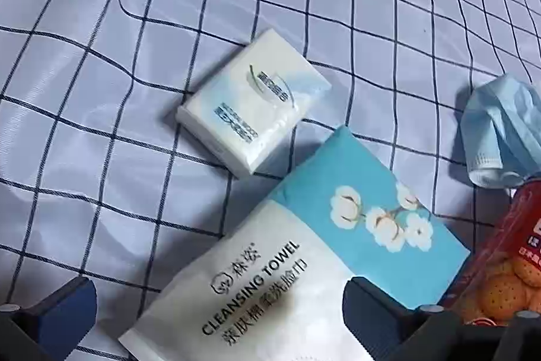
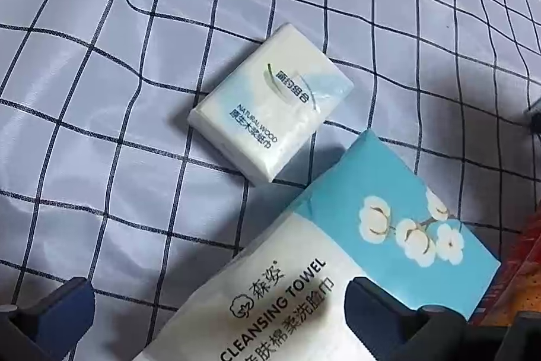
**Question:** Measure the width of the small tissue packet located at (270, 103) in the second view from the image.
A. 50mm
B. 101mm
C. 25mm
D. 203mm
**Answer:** A

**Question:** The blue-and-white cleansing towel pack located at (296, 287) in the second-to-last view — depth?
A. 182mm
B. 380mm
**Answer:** A

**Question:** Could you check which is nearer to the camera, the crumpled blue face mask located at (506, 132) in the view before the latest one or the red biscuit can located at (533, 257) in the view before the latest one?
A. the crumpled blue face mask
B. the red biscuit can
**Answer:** B

